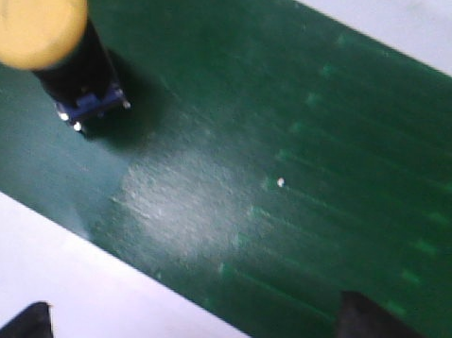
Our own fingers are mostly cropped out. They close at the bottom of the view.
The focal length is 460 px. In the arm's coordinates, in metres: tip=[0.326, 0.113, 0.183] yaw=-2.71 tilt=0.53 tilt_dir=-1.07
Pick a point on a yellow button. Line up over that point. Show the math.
Yellow button: at (29, 28)
Going straight down, the gripper lands at: (210, 313)
Offset right in the image ≈ -0.054 m
Offset up in the image ≈ 0.094 m
Image right, in the arm's axes = (cos(yaw), sin(yaw)) = (cos(-2.71), sin(-2.71)) = (-0.908, -0.418)
Image up, in the arm's axes = (-sin(yaw), cos(yaw)) = (0.418, -0.908)
Move = offset right * image right + offset up * image up = -0.054 * (-0.908, -0.418) + 0.094 * (0.418, -0.908) = (0.088, -0.063) m
Goal = tip + move = (0.326, 0.113) + (0.088, -0.063) = (0.414, 0.050) m
Distance to move = sqrt(0.088^2 + (-0.063)^2) = 0.108 m
Already lined up (within 0.02 m)? 0.108 >= 0.02, so no
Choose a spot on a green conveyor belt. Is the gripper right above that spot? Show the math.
Green conveyor belt: at (290, 164)
Going straight down, the gripper lands at: (210, 313)
Offset right in the image ≈ 0.040 m
Offset up in the image ≈ 0.068 m
Image right, in the arm's axes = (cos(yaw), sin(yaw)) = (cos(-2.71), sin(-2.71)) = (-0.908, -0.418)
Image up, in the arm's axes = (-sin(yaw), cos(yaw)) = (0.418, -0.908)
Move = offset right * image right + offset up * image up = 0.040 * (-0.908, -0.418) + 0.068 * (0.418, -0.908) = (-0.008, -0.078) m
Goal = tip + move = (0.326, 0.113) + (-0.008, -0.078) = (0.318, 0.035) m
Distance to move = sqrt((-0.008)^2 + (-0.078)^2) = 0.078 m
Lined up (within 0.02 m)? 0.078 >= 0.02, so no
